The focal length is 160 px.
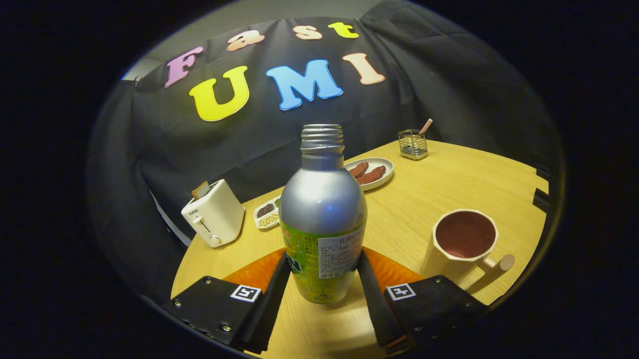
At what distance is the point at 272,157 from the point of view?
0.678 m

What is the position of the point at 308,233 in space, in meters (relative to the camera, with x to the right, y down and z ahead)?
(-0.009, 0.031, 0.089)

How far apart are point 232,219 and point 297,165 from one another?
40.4cm

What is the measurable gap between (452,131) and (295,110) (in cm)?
88.5

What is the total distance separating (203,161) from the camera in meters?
0.572

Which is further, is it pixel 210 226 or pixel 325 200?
pixel 210 226

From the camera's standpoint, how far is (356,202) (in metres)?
0.094

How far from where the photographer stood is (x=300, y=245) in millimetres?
95

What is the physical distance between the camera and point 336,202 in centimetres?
8.9

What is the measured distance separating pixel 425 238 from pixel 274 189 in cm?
64.5

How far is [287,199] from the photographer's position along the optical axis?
9.6cm

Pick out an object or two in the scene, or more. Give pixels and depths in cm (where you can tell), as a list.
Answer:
- orange coaster [394,273]: 8.9 cm
- cream cup [465,244]
- cream toaster [214,214]: 34.8 cm
- wire holder [413,144]
- silver bottle [322,199]: 8.8 cm
- round wooden table [439,185]: 33.2 cm

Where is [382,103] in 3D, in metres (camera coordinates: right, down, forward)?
(0.326, -0.532, 0.772)

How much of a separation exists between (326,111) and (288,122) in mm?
192

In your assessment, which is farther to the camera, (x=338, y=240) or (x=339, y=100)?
(x=339, y=100)

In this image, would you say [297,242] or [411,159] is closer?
[297,242]

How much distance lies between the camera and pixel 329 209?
8.7 centimetres

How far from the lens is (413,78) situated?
0.694 m
